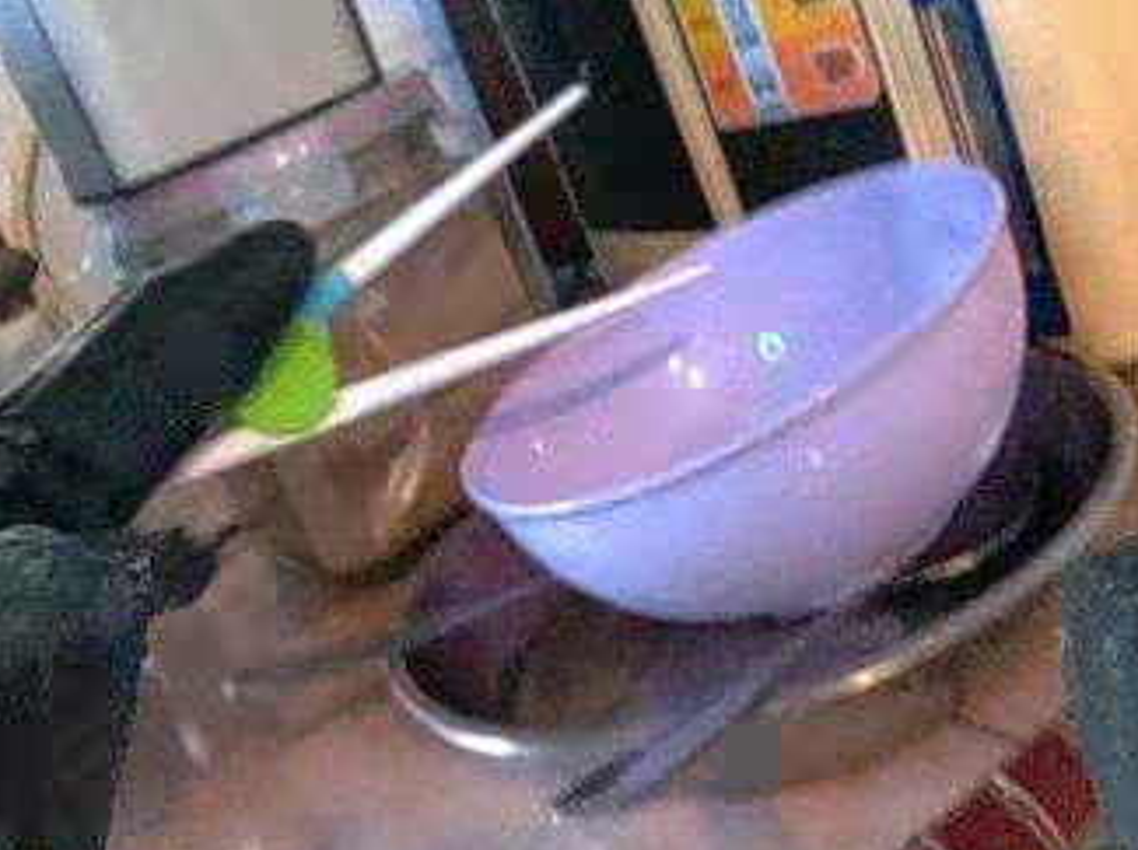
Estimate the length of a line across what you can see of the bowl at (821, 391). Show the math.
Real span ≈ 12.3 cm
Endpoints: (556, 576), (1018, 254)
Span in pixels = √((1018 - 556)² + (576 - 254)²) = 563 px
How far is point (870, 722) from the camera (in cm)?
27.3
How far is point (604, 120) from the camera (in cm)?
46.3
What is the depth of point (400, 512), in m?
0.449
